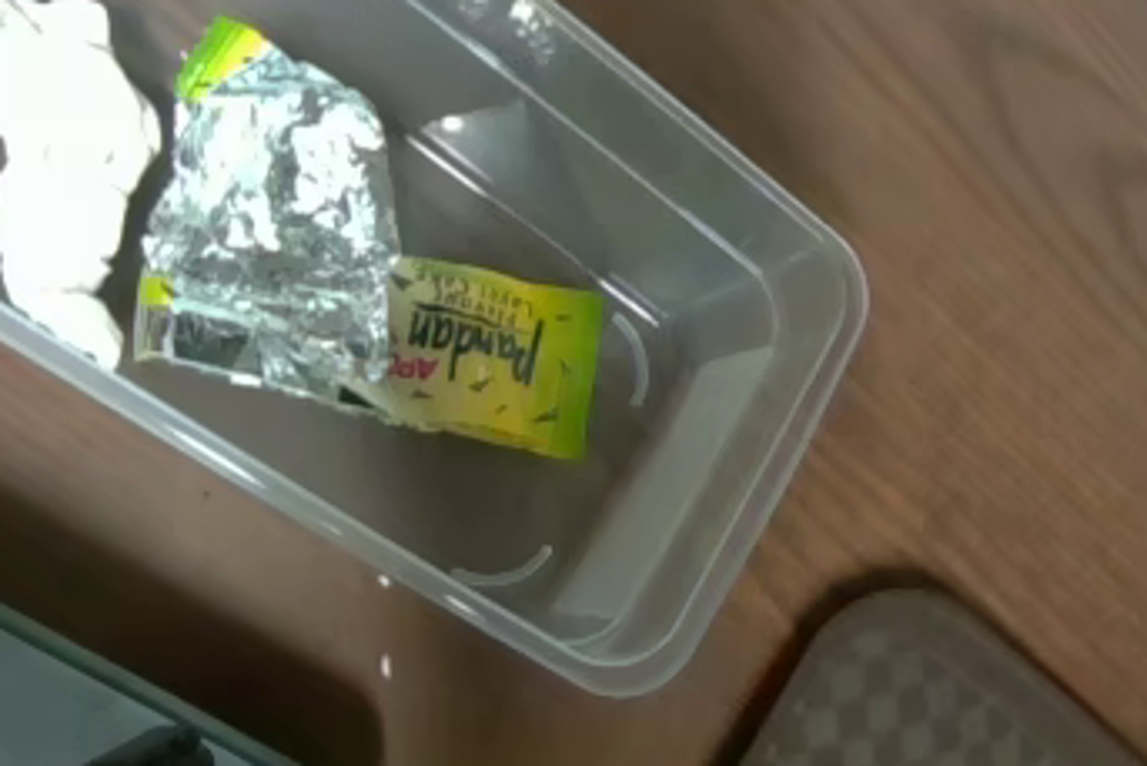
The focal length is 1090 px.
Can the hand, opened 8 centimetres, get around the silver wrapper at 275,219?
yes
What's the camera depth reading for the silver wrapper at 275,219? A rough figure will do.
29 centimetres
